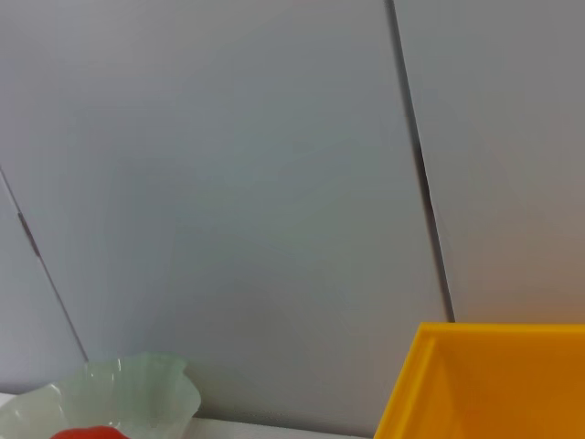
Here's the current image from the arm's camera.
Operator: Estimate how far from the lens the point at column 230, row 251 is. Roughly is fine. Answer in a sentence.
Robot: Looking through the camera, the point at column 230, row 251 is about 437 millimeters away.
Operator: Is the point at column 411, row 361 more distant from the camera than 440 millimeters?
Robot: no
Operator: From the camera, how far is the point at column 567, row 20? Roughly is fine. Answer in a sentence.
Robot: The estimated depth of the point at column 567, row 20 from the camera is 272 millimeters.
Operator: What distance separates the point at column 567, row 20 from the point at column 523, row 54? Roughly is fine. Answer in a sentence.
Robot: A string stretched from the point at column 567, row 20 to the point at column 523, row 54 would measure 25 millimeters.
Operator: I want to know how far the point at column 230, row 251 is from the point at column 244, row 33. Roughly is fine. Reply in plain English.
Robot: Straight-line distance, the point at column 230, row 251 to the point at column 244, row 33: 167 millimeters.
Operator: From where this photo was taken, how far away is the point at column 242, row 220? Roughly is fine. Answer in a sentence.
Robot: The point at column 242, row 220 lies at roughly 419 millimeters from the camera.
Operator: What's the distance from my viewpoint to the point at column 244, row 33? Roughly is fine. Answer in a sentence.
Robot: The picture puts the point at column 244, row 33 at a depth of 356 millimeters.
Operator: Give an estimate of the distance between the point at column 411, row 361 and the point at column 447, row 81. Roughly is fine. Answer in a sentence.
Robot: The real-world distance between the point at column 411, row 361 and the point at column 447, row 81 is approximately 157 millimeters.
